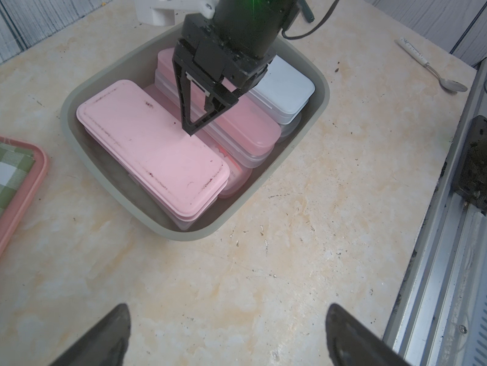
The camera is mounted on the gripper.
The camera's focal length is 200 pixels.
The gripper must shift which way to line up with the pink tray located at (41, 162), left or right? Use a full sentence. The side of the gripper that the pink tray located at (41, 162) is on is the left.
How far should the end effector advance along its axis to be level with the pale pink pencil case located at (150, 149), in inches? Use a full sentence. To be level with the pale pink pencil case located at (150, 149), the gripper must still advance 7.4 in.
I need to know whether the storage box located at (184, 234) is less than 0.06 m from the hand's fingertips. no
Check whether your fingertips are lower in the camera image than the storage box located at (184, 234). Yes.
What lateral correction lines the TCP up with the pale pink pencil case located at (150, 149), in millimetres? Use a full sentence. Taken left-right from the claw, the pale pink pencil case located at (150, 149) is located 87 mm to the left.
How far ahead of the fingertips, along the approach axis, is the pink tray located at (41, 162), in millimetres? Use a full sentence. In the gripper's forward direction, the gap from the tips to the pink tray located at (41, 162) measures 209 mm.
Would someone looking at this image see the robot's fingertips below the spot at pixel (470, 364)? No.
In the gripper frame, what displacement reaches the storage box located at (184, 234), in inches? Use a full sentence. The fingertips will meet the storage box located at (184, 234) after a gripper-frame move of 1.6 in to the left, 2.1 in down and 4.7 in forward.
